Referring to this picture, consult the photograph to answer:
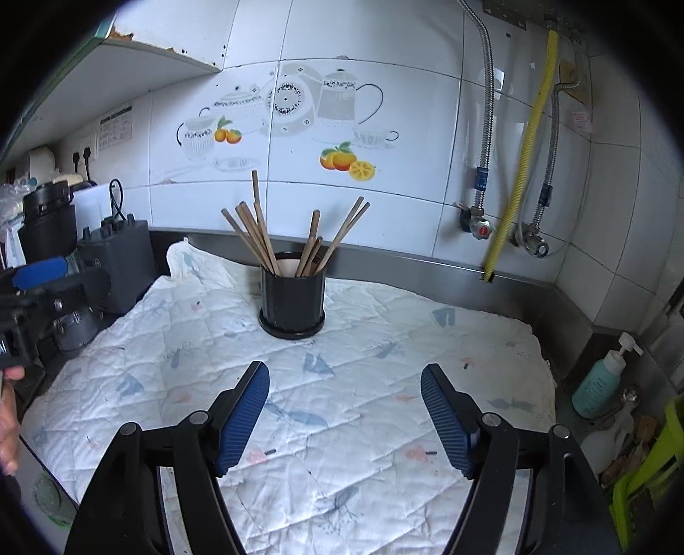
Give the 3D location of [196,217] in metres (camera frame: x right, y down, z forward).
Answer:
(-0.328, -0.172, 0.502)

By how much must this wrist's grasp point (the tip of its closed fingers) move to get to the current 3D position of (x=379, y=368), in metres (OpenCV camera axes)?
(0.052, 0.073, 0.246)

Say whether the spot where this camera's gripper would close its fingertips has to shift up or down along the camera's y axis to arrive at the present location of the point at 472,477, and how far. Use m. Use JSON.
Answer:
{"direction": "down", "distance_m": 0.017}

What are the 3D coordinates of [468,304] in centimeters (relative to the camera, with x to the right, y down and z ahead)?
(25.5, 2.0, 49.2)

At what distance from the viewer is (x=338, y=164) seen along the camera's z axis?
42.6cm

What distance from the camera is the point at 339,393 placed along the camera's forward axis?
32.8cm

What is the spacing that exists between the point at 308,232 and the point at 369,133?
0.725 feet

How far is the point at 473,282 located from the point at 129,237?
0.69 m

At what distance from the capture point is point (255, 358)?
363 millimetres

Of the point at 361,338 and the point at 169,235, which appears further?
the point at 169,235

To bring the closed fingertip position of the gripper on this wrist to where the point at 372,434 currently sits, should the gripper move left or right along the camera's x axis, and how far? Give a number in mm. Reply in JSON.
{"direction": "right", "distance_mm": 33}

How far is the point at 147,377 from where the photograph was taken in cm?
28.5

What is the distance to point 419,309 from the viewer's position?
0.48 m

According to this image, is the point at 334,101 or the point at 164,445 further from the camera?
the point at 334,101

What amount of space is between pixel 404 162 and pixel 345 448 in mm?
446

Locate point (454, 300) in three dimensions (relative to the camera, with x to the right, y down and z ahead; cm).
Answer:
(22.2, 1.2, 49.3)

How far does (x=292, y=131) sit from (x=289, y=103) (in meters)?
0.06

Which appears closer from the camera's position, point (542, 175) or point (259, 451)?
point (259, 451)

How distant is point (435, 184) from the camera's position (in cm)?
42.2

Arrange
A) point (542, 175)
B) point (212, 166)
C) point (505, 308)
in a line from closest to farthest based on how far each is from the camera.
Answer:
point (542, 175) < point (212, 166) < point (505, 308)

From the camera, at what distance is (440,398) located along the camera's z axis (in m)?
0.09

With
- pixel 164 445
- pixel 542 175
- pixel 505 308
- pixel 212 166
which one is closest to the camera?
pixel 164 445

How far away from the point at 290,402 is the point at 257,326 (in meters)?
0.17

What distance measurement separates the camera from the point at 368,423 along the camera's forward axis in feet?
0.95

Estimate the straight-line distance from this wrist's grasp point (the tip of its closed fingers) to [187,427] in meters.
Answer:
0.08

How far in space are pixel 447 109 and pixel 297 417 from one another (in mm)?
532

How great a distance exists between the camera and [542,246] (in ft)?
1.18
